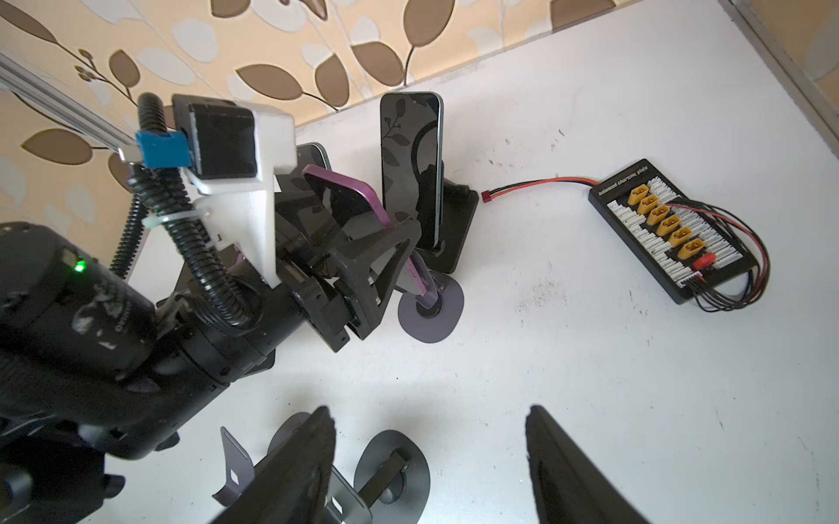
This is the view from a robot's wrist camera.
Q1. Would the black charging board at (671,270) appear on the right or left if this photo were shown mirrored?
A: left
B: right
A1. A

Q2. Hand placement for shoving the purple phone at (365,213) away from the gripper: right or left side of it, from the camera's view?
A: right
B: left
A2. A

